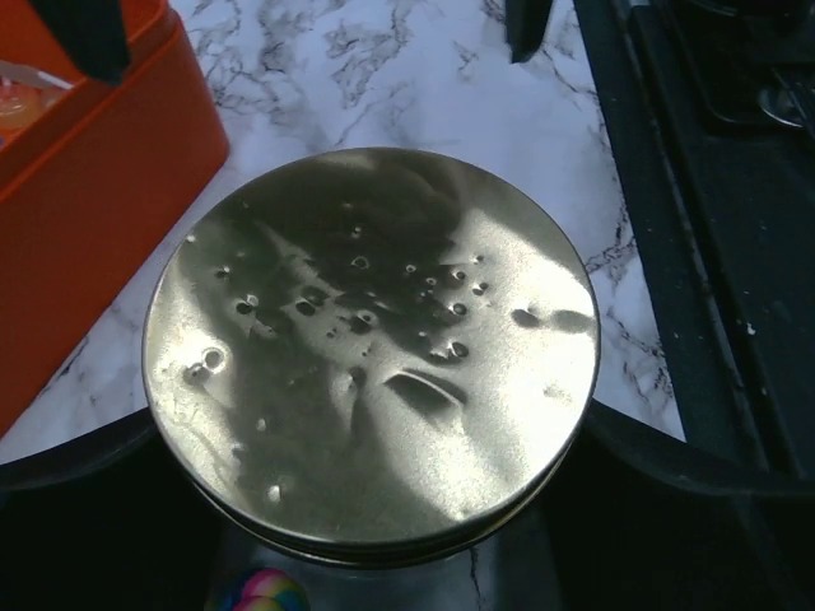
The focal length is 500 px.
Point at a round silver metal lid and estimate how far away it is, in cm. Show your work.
Pixel: (372, 334)
Edge pixels: (144, 349), (597, 349)
Apparent size = 597 - 144 = 453 px
Actual size ≈ 7.8 cm
Depth = focal length * actual size / apparent size = 500 * 7.8 / 453 = 8.6 cm
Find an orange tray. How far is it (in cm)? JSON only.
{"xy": [103, 175], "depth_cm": 15.2}
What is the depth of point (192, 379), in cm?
8.3
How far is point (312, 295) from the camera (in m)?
0.090
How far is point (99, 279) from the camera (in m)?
0.163
